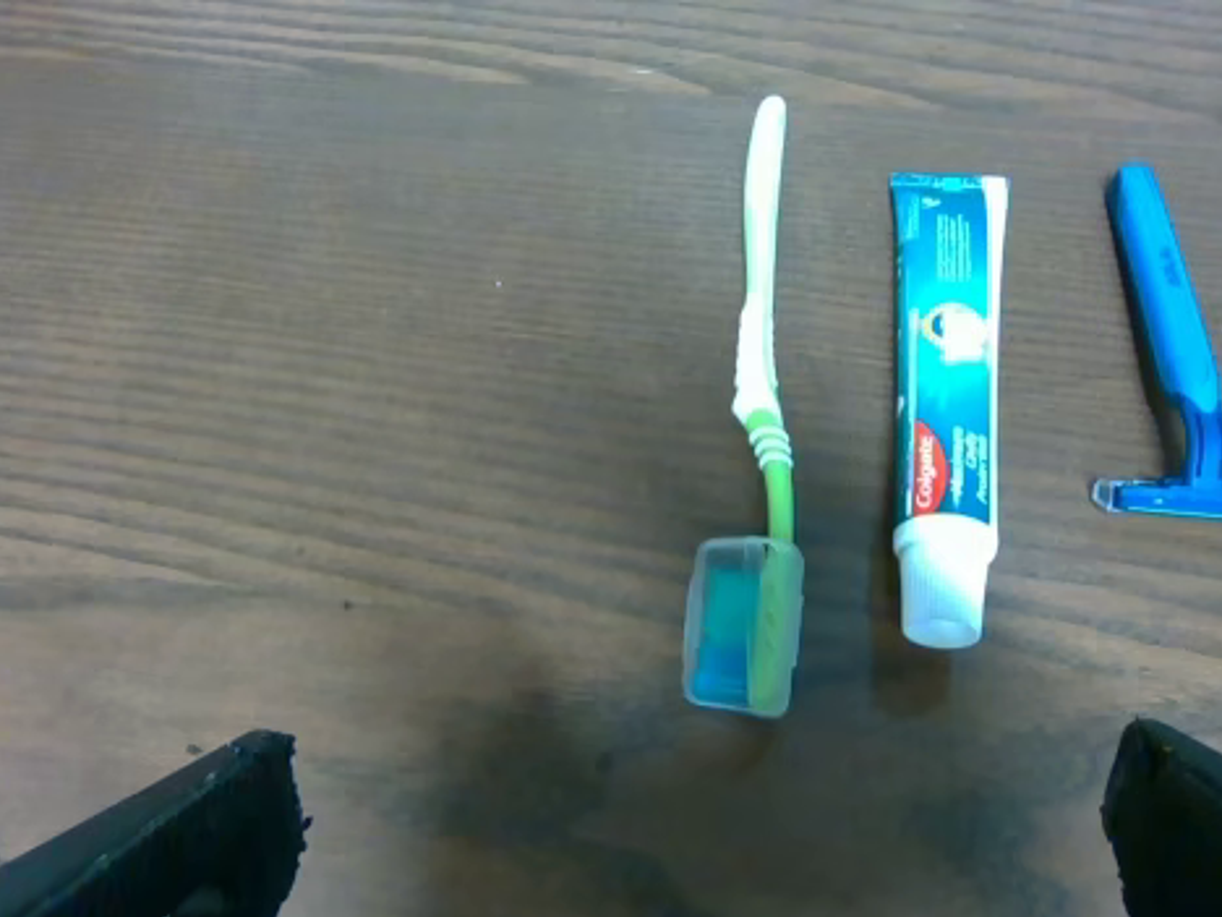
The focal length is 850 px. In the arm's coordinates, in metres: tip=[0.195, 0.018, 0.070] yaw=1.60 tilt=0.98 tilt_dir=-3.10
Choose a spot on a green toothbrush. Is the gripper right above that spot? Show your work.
Green toothbrush: pixel (750, 570)
Going straight down, the gripper lands at: (679, 851)
Gap right in the picture ≈ 0.015 m
Gap up in the picture ≈ 0.055 m
Picture right, in the arm's axes = (cos(yaw), sin(yaw)) = (cos(1.60), sin(1.60)) = (-0.029, 1.000)
Picture up, in the arm's axes = (-sin(yaw), cos(yaw)) = (-1.000, -0.029)
Move = gap right × picture right + gap up × picture up = 0.015 × (-0.029, 1.000) + 0.055 × (-1.000, -0.029) = (-0.055, 0.013) m
Target = tip + move = (0.195, 0.018) + (-0.055, 0.013) = (0.140, 0.031) m
Length of the move = √((-0.055)² + 0.013²) = 0.057 m
Lined up (within 0.02 m)? 0.057 ≥ 0.02, so no
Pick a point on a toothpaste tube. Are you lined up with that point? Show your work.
Toothpaste tube: pixel (949, 207)
Going straight down, the gripper lands at: (679, 851)
Gap right in the picture ≈ 0.073 m
Gap up in the picture ≈ 0.162 m
Picture right, in the arm's axes = (cos(yaw), sin(yaw)) = (cos(1.60), sin(1.60)) = (-0.029, 1.000)
Picture up, in the arm's axes = (-sin(yaw), cos(yaw)) = (-1.000, -0.029)
Move = gap right × picture right + gap up × picture up = 0.073 × (-0.029, 1.000) + 0.162 × (-1.000, -0.029) = (-0.164, 0.068) m
Target = tip + move = (0.195, 0.018) + (-0.164, 0.068) = (0.031, 0.086) m
Length of the move = √((-0.164)² + 0.068²) = 0.178 m
Lined up (within 0.02 m)? 0.178 ≥ 0.02, so no
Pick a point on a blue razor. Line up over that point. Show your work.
Blue razor: pixel (1197, 495)
Going straight down, the gripper lands at: (679, 851)
Gap right in the picture ≈ 0.118 m
Gap up in the picture ≈ 0.075 m
Picture right, in the arm's axes = (cos(yaw), sin(yaw)) = (cos(1.60), sin(1.60)) = (-0.029, 1.000)
Picture up, in the arm's axes = (-sin(yaw), cos(yaw)) = (-1.000, -0.029)
Move = gap right × picture right + gap up × picture up = 0.118 × (-0.029, 1.000) + 0.075 × (-1.000, -0.029) = (-0.078, 0.116) m
Target = tip + move = (0.195, 0.018) + (-0.078, 0.116) = (0.117, 0.134) m
Length of the move = √((-0.078)² + 0.116²) = 0.140 m
Lined up before moving (within 0.02 m)? 0.140 ≥ 0.02, so no
